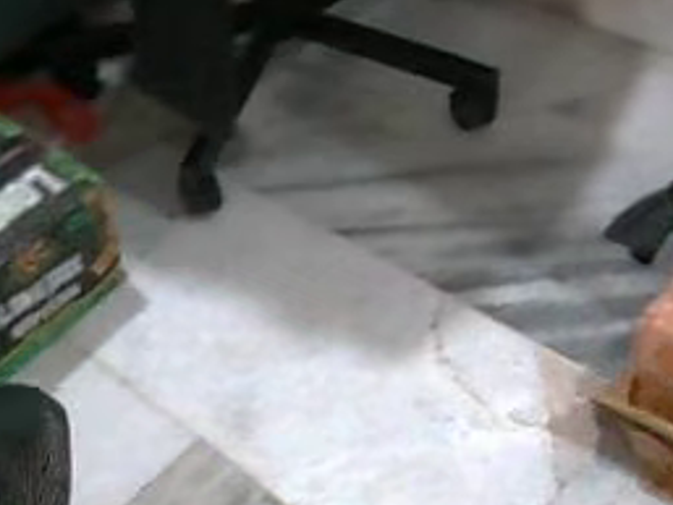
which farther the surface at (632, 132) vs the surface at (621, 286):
the surface at (632, 132)
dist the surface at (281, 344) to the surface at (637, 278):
35.4 cm
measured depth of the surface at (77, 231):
103.7 cm
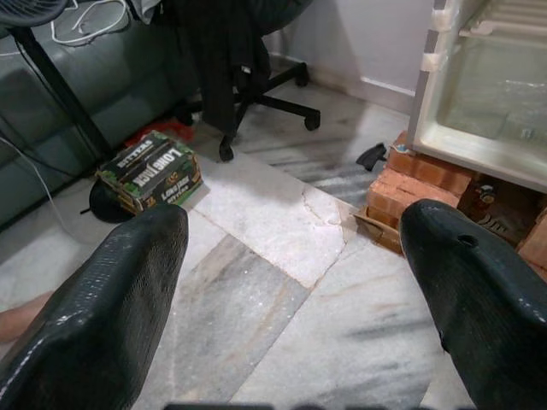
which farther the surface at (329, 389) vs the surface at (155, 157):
the surface at (155, 157)
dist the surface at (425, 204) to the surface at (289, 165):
105.2 cm
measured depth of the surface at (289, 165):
113.6 cm
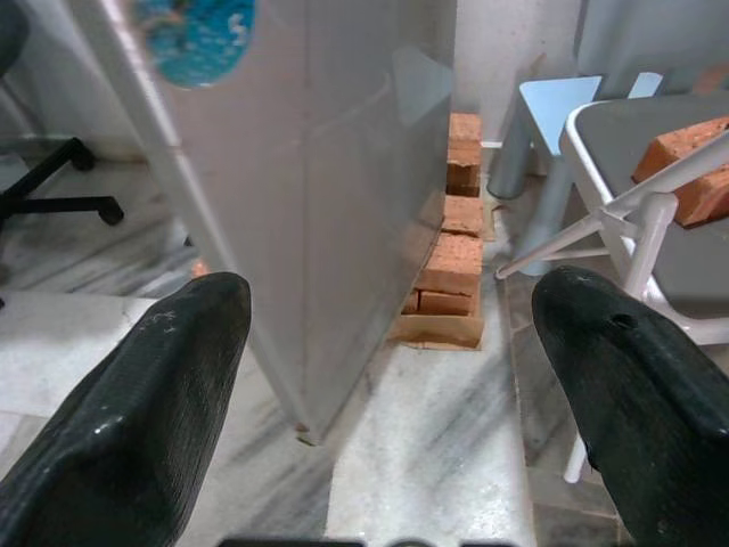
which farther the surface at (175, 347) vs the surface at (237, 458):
the surface at (237, 458)
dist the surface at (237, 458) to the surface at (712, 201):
76.5 cm
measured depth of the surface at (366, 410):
81.8 cm
